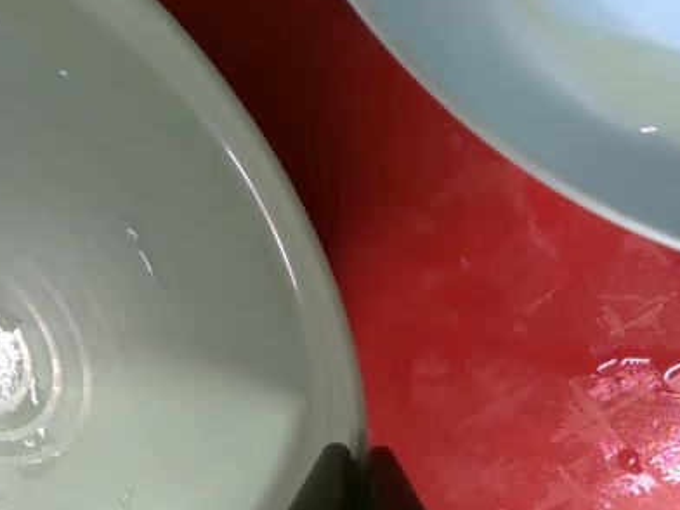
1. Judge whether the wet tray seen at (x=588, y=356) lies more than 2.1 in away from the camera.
yes
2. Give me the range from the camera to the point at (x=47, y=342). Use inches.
4.4 in
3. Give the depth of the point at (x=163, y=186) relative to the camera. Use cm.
9.8 cm
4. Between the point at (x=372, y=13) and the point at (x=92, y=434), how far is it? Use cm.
9.9 cm
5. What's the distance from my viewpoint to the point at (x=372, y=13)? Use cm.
6.8 cm
